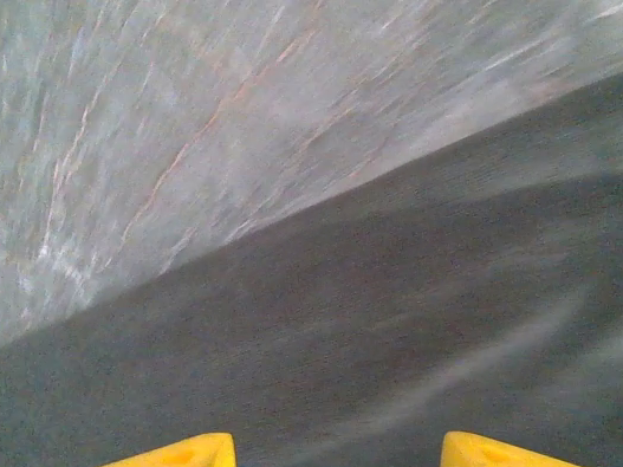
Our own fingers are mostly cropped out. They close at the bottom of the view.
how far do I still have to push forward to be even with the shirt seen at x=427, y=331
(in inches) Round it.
2
